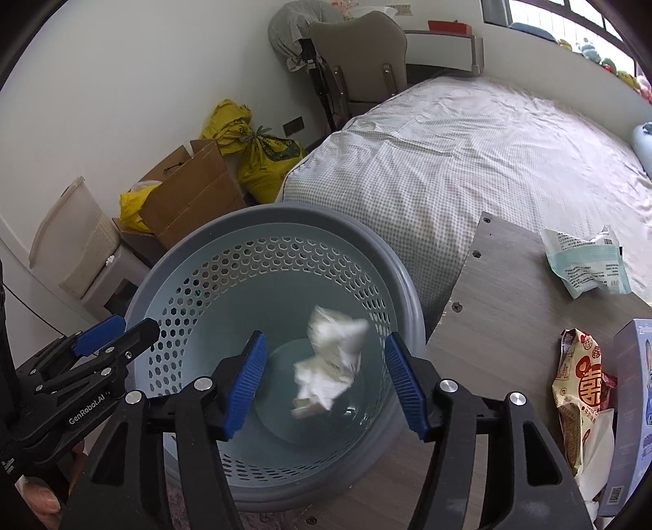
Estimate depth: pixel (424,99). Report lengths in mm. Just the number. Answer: 663
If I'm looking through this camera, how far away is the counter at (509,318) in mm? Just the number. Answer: 150
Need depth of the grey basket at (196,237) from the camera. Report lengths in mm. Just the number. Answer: 237
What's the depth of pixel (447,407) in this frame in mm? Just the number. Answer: 66
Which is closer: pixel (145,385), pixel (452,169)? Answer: pixel (145,385)
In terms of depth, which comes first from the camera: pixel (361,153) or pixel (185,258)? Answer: pixel (185,258)
